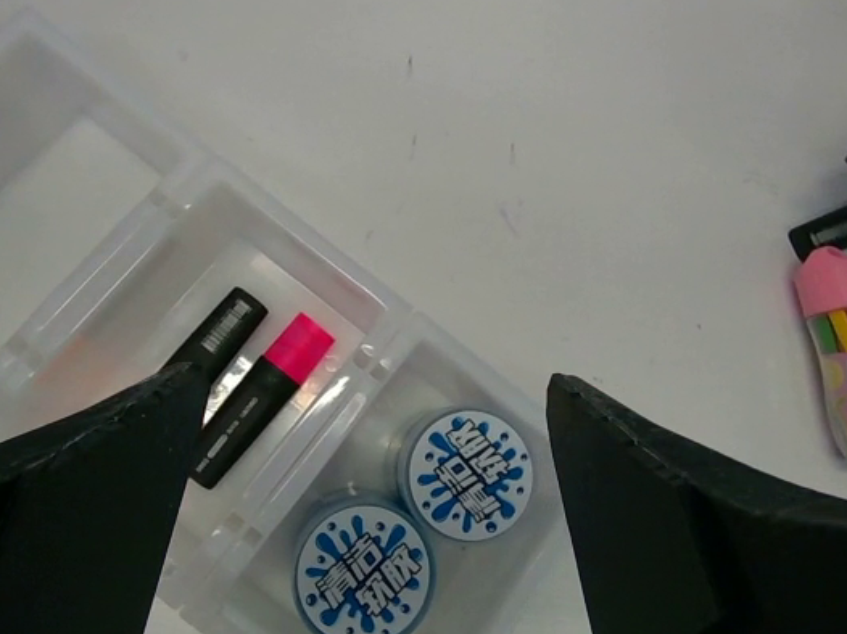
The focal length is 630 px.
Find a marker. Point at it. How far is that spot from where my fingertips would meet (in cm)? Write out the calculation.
Where the fingertips would meet: pixel (371, 384), depth: about 14.9 cm
Marker: pixel (303, 346), depth: about 34.6 cm
Ahead = object depth - fingertip depth = 34.6 - 14.9 = 19.7 cm
Right of the fingertips: about -4.5 cm
Down from the fingertips: about 0.2 cm
Straight-line distance = sqrt(ahead^2 + right^2 + down^2) = sqrt(19.7^2 + (-4.5)^2 + 0.2^2) = 20.2 cm
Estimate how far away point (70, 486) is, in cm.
9.1
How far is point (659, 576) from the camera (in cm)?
8.5
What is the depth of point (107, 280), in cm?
28.1
